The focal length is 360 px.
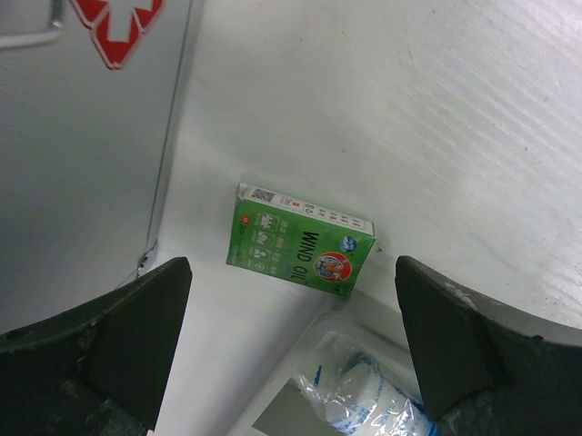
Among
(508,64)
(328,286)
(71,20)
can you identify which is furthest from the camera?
(328,286)

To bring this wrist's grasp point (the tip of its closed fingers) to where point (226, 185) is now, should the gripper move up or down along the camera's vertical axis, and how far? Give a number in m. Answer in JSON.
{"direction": "up", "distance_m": 0.033}

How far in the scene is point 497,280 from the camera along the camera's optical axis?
153 millimetres

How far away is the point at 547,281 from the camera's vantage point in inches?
5.85

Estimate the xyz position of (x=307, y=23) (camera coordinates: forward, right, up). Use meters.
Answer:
(0.126, 0.004, 0.069)

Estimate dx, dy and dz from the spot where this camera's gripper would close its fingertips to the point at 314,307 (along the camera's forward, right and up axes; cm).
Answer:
(2.7, 1.1, -2.5)

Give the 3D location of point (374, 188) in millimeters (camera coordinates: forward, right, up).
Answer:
(146, 32, 12)

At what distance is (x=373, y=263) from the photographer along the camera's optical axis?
161 millimetres

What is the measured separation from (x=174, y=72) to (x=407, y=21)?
8.5cm

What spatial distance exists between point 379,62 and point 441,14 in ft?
0.08

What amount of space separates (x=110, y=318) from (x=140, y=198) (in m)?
0.07

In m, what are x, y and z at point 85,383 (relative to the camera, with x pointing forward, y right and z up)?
(0.074, -0.044, -0.035)

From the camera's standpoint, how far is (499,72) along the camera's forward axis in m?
0.12

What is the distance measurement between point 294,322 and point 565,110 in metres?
0.14

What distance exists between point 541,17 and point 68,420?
167 millimetres

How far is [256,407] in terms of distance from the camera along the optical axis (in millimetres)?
168

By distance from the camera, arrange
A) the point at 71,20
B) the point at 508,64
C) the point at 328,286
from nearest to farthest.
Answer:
1. the point at 71,20
2. the point at 508,64
3. the point at 328,286

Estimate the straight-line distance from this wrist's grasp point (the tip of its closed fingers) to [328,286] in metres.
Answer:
0.02

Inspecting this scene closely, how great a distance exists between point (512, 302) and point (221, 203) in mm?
138

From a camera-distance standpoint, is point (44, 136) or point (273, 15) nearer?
point (44, 136)

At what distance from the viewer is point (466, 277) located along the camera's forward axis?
0.509ft

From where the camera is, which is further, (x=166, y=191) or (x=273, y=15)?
(x=166, y=191)

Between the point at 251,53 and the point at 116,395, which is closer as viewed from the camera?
the point at 116,395

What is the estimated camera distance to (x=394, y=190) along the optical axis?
145 mm

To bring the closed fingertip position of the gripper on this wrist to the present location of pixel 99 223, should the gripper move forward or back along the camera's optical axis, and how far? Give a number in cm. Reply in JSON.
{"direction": "back", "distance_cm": 2.6}

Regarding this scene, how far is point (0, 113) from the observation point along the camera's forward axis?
7.0 centimetres

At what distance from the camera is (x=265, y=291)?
0.18 meters
